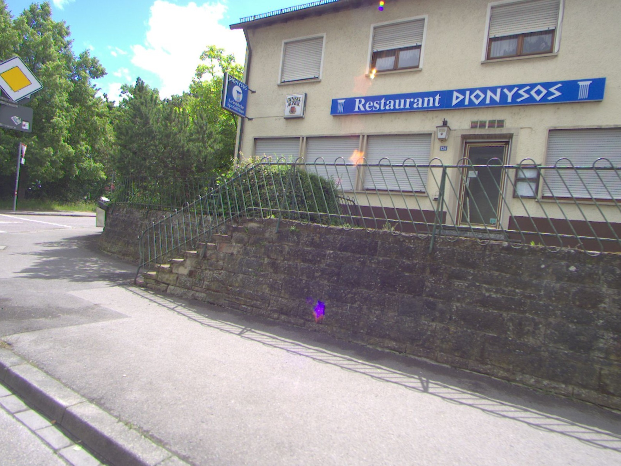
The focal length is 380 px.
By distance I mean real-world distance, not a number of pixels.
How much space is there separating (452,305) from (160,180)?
814cm

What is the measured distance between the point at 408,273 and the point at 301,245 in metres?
1.64

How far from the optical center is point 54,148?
2418 centimetres

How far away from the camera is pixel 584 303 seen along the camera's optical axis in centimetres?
378

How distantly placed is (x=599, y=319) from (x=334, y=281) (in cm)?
295

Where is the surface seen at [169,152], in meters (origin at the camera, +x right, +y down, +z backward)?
(-3.28, -1.80, -9.10)

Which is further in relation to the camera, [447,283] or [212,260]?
[212,260]

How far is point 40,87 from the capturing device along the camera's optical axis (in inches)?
205

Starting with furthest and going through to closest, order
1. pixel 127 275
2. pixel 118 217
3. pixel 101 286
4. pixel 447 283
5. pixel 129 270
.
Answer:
pixel 118 217, pixel 129 270, pixel 127 275, pixel 101 286, pixel 447 283

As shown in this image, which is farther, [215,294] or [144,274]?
[144,274]

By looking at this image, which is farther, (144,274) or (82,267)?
(82,267)

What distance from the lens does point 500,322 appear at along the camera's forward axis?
407 centimetres

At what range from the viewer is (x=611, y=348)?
3.61 m

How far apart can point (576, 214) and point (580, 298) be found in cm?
551

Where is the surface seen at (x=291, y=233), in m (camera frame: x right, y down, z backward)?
(-0.28, 0.01, -5.78)

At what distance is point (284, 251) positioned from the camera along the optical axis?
18.8ft

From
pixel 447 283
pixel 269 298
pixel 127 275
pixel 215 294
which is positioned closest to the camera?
pixel 447 283

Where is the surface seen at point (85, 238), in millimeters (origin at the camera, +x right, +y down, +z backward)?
(-7449, 179, -12971)

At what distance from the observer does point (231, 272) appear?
6.18 metres

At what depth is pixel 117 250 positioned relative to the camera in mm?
10154

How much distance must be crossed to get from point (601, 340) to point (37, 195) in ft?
109

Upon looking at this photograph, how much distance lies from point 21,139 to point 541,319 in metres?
31.5

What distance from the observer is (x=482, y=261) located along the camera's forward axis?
4.34 metres
